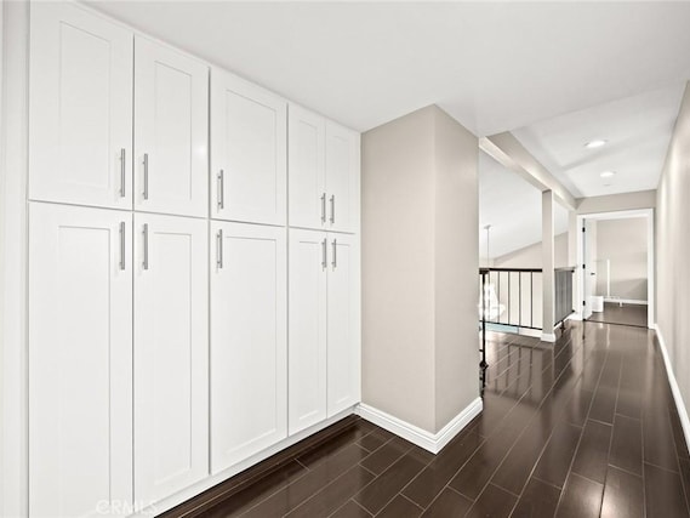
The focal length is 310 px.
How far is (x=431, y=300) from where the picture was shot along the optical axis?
6.79 ft

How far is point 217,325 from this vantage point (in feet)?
5.37

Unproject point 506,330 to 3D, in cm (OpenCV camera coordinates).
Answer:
(257, 114, 507)

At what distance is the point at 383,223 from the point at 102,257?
171 centimetres

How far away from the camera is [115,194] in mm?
1307

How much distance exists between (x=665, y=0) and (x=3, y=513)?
3.11m

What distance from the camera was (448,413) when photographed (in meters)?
2.18

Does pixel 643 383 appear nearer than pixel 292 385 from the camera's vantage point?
No

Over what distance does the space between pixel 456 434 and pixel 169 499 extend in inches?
70.4

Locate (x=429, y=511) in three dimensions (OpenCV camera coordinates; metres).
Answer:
(0.41, 1.24, 1.54)

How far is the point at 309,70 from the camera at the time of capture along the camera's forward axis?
171cm

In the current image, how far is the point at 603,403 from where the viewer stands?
8.78 feet

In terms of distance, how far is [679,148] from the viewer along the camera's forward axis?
105 inches

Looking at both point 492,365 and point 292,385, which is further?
point 492,365

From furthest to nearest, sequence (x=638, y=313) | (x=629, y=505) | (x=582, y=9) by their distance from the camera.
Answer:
(x=638, y=313) > (x=629, y=505) > (x=582, y=9)

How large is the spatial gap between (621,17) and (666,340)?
4.11 metres

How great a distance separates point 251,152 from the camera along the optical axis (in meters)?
1.79

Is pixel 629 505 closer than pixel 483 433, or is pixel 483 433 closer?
pixel 629 505

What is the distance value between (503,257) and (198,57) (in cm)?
945

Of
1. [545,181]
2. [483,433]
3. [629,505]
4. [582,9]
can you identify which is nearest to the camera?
[582,9]

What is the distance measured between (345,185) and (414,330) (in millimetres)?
1177

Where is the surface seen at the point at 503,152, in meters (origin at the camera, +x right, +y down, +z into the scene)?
(1.55, -1.04, 3.10)

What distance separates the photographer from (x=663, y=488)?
1.71 metres
